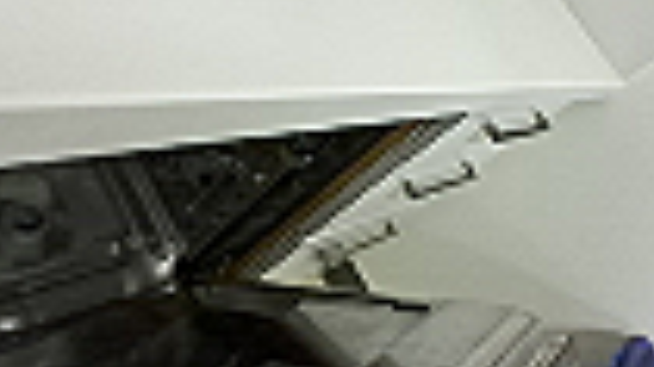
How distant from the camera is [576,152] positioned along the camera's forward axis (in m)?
1.079

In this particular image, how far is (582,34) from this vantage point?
1007 millimetres

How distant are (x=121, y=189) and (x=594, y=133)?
2.991 feet

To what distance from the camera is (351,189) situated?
32.64 inches

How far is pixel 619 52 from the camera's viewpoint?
39.71 inches

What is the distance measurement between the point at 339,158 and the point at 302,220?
0.134 metres

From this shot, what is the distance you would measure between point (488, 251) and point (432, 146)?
1.773ft

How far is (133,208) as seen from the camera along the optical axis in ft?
3.614

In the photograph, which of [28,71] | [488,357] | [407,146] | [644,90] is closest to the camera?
[28,71]

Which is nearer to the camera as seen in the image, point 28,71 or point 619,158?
point 28,71

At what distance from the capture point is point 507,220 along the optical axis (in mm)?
1186

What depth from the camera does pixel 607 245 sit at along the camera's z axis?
1067mm

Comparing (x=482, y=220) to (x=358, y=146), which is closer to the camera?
(x=358, y=146)

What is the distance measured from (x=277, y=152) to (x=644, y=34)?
691mm

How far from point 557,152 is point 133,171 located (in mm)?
823

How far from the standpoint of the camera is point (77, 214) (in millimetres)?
1052

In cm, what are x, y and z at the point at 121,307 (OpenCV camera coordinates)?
(-34.6, 21.2, 98.6)

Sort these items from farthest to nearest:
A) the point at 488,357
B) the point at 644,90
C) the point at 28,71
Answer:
the point at 644,90 > the point at 488,357 > the point at 28,71

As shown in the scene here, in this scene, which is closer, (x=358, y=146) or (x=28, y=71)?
(x=28, y=71)

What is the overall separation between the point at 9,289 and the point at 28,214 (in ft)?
0.460

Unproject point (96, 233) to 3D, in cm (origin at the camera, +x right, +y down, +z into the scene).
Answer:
(-41.3, 9.1, 105.5)

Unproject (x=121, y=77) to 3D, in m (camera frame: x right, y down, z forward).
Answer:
(-0.079, -0.041, 0.229)

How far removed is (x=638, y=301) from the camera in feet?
3.432
